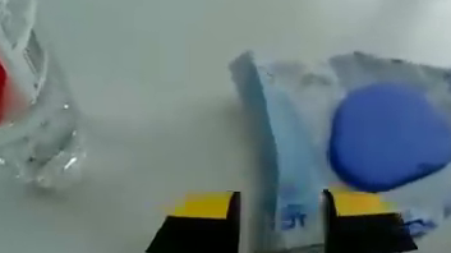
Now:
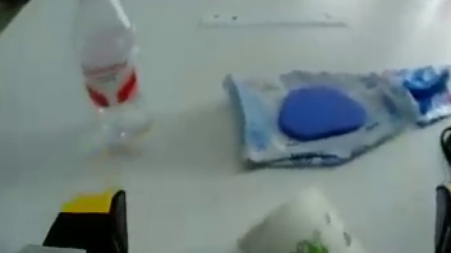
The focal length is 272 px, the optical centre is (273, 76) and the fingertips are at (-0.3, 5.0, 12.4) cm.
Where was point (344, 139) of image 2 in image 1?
[432, 188]
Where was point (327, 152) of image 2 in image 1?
[412, 215]
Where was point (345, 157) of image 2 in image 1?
[436, 221]
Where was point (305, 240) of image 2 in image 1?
out of view
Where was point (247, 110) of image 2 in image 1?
[274, 126]
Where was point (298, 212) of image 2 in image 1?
out of view
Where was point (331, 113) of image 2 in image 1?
[415, 136]
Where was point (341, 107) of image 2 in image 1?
[427, 127]
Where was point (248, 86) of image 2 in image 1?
[275, 76]
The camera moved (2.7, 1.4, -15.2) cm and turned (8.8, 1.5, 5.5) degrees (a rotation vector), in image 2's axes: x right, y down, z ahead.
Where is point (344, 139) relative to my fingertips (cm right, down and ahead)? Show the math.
Match in image 1: (432, 188)
Lens distortion: too large to triangulate
Depth ~ 28.6 cm
Right of the camera ~ 7.7 cm
Down from the camera ~ 7.0 cm
From the fingertips = (right, down, depth) - fingertips = (7.7, 7.0, 28.6) - (-0.3, 5.0, 12.4) = (8.0, 2.0, 16.2) cm
Between the fingers? no
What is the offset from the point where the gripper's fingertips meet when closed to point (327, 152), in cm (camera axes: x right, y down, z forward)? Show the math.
Match in image 1: (412, 215)
Lens distortion: too large to triangulate
Depth ~ 26.8 cm
Right of the camera ~ 5.5 cm
Down from the camera ~ 7.8 cm
From the fingertips = (right, down, depth) - fingertips = (5.5, 7.8, 26.8) - (-0.3, 5.0, 12.4) = (5.8, 2.8, 14.4) cm
Between the fingers? no
